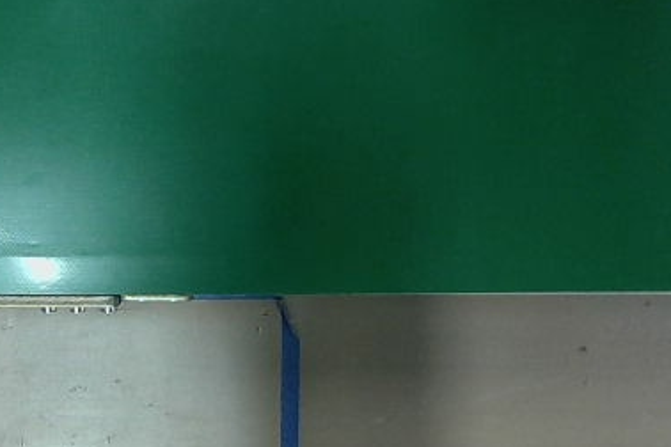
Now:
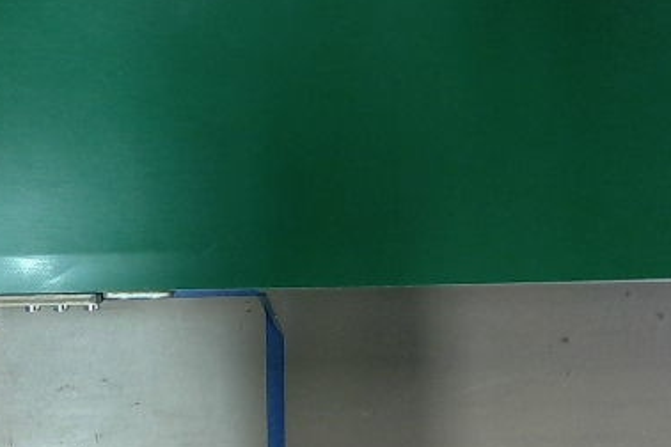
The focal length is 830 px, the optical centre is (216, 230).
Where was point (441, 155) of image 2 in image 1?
[465, 162]
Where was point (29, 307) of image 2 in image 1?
[45, 309]
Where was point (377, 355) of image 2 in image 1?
[393, 361]
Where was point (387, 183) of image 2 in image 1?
[411, 189]
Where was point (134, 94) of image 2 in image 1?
[155, 95]
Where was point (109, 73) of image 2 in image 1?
[130, 73]
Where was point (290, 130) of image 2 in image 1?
[313, 134]
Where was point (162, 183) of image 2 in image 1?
[182, 185]
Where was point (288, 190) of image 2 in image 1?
[310, 195]
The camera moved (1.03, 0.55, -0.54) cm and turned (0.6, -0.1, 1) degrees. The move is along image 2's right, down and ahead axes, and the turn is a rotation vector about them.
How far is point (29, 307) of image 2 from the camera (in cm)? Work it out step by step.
In image 1: (45, 309)
Lens distortion: small
Corrected for the turn = (45, 309) rotated by (-0.6, 0.1, -1) degrees = (48, 321)
Parallax in x = 48 - 29 = 19 px
Pixels from centre = 48 - 216 = -168 px
Depth = (focal length * move right - pixels from centre * move ahead) / parallax = (830 * 1.03 - (-168) * (-0.54)) / 19 = (854.9 - 90.72) / 19 = 764.18 / 19 = 40.2 cm
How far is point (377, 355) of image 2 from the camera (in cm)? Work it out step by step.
In image 1: (393, 361)
Lens distortion: small
Corrected for the turn = (393, 361) rotated by (-0.6, 0.1, -1) degrees = (397, 367)
Parallax in x = 397 - 377 = 20 px
Pixels from centre = 397 - 216 = 181 px
Depth = (focal length * move right - pixels from centre * move ahead) / parallax = (830 * 1.03 - 181 * (-0.54)) / 20 = (854.9 - (-97.74)) / 20 = 952.64 / 20 = 47.6 cm
